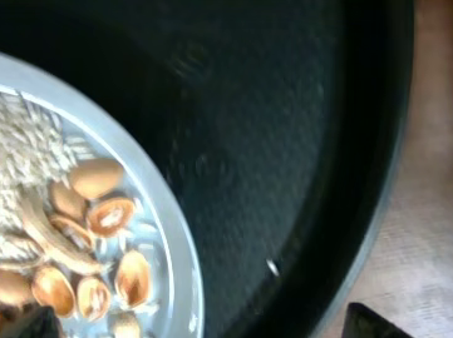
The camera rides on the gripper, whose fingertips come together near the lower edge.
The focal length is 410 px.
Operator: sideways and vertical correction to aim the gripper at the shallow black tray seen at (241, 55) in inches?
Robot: Right 0.6 in / up 1.9 in.
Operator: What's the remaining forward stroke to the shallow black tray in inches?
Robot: 3.5 in.
